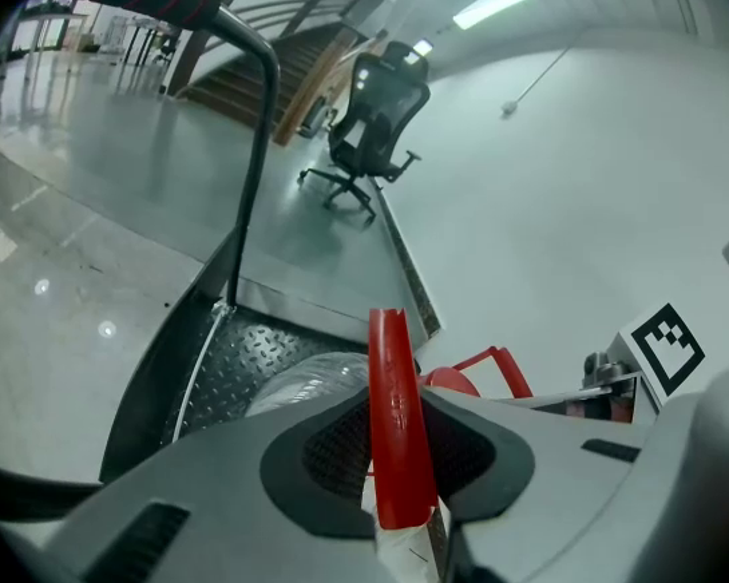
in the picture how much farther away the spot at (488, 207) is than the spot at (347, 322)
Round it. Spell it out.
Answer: twelve centimetres
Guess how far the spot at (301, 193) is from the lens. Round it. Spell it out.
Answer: one hundred twenty-seven centimetres
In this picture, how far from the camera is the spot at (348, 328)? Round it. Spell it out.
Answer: seventy-eight centimetres
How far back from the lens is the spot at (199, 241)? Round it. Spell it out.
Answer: fifty-six centimetres
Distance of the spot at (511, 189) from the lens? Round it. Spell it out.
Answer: seventy-eight centimetres
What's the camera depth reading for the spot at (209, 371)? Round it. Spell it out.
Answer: forty-five centimetres
